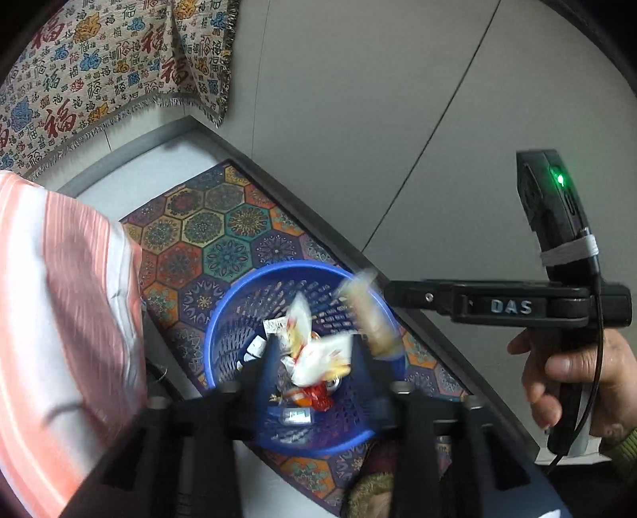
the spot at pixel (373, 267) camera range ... 546 millimetres.
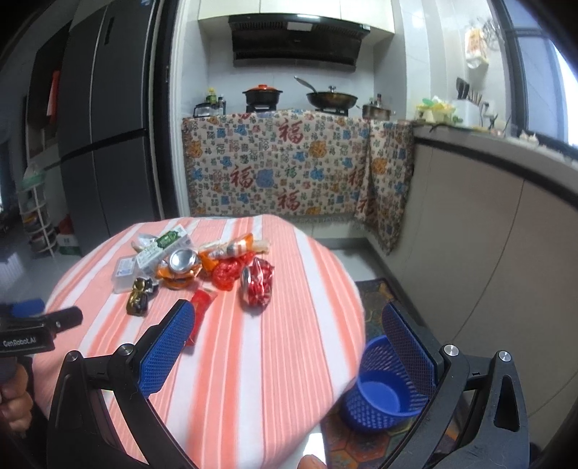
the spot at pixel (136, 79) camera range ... 705 millimetres.
